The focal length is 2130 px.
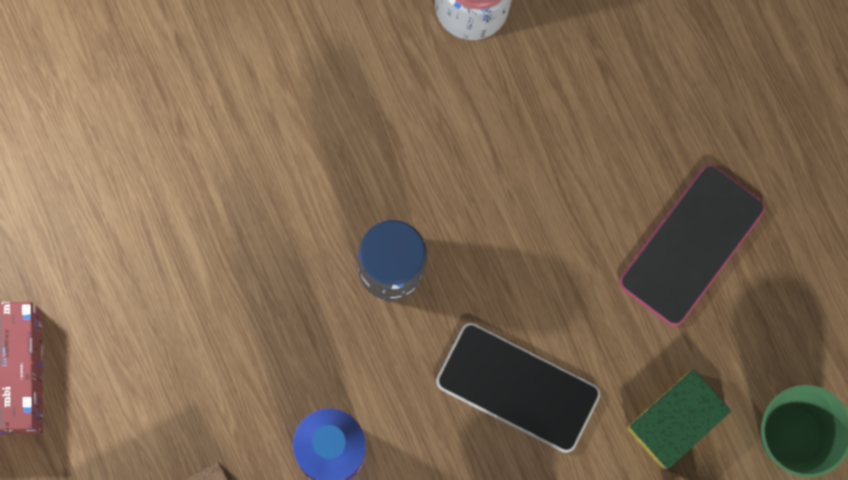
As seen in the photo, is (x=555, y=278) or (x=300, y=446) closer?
(x=300, y=446)

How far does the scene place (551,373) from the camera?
2104mm

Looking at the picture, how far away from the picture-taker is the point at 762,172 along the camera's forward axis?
2150 millimetres

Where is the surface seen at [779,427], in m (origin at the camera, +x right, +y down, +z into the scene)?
(0.352, 0.185, 2.107)

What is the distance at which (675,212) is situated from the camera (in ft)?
7.00

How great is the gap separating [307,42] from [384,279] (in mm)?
293

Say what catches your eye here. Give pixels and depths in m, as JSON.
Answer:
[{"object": "jar", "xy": [392, 260], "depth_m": 2.006}, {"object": "bottle", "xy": [329, 445], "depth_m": 1.928}]

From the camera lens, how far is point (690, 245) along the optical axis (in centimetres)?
212.8

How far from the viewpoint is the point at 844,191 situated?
7.052 ft

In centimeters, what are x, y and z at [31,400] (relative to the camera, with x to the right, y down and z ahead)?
(-37.2, 15.2, 201.9)

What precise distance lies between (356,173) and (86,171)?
0.27m

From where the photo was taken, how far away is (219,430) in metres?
2.09

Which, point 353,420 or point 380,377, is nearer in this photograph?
point 353,420

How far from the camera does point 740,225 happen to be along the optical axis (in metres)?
2.13

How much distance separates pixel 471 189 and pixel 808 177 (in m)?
0.34

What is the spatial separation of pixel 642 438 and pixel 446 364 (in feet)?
0.67

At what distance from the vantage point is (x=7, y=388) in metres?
2.02
